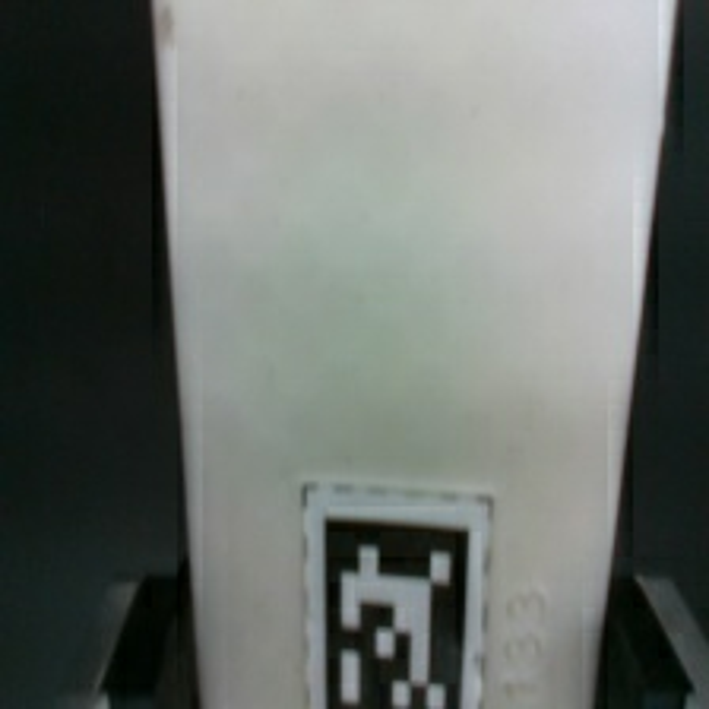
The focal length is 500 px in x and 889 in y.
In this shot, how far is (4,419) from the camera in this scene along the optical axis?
9.64 inches
